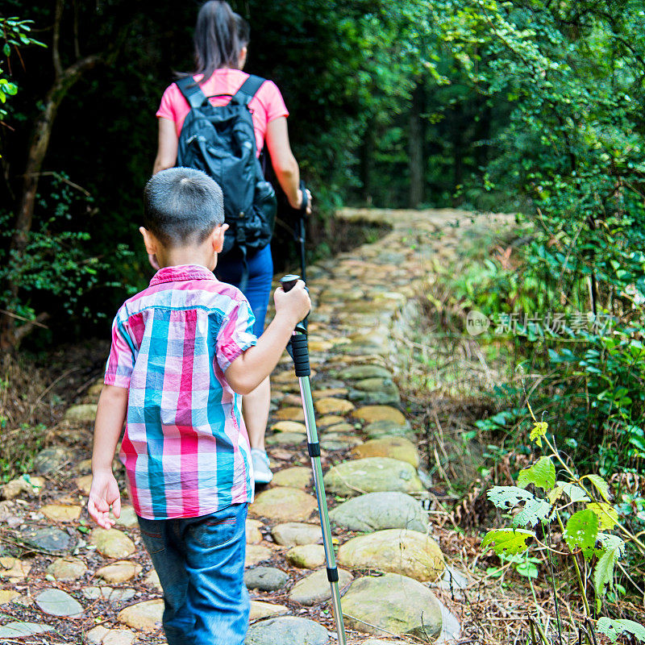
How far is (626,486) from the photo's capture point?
267 cm

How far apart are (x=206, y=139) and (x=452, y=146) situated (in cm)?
1755

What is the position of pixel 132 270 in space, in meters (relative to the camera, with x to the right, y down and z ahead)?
(-1.45, -0.40, 5.12)

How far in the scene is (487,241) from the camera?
24.9 ft

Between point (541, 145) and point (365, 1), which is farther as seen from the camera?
point (365, 1)

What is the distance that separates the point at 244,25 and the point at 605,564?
2552 millimetres

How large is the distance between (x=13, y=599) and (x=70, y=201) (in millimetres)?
2669

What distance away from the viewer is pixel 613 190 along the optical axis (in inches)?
124

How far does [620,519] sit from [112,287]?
3916 mm

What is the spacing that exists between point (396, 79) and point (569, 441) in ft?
21.6

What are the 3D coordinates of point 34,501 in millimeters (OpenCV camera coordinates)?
(-1269, 790, 2951)

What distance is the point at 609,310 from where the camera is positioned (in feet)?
11.4

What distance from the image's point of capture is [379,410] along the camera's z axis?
154 inches

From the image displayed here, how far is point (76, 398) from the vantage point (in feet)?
13.6

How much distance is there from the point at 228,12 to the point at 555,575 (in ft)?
8.49

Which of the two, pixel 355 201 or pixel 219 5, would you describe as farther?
pixel 355 201

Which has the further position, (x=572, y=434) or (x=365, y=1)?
(x=365, y=1)

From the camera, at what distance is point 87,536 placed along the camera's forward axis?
275cm

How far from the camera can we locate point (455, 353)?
4539mm

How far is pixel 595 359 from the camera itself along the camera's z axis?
292cm

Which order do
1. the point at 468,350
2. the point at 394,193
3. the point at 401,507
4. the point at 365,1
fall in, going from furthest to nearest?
the point at 394,193 → the point at 365,1 → the point at 468,350 → the point at 401,507

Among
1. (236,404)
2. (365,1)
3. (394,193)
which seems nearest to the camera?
(236,404)

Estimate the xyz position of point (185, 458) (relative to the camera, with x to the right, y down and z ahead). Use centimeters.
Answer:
(-33, 33, 162)
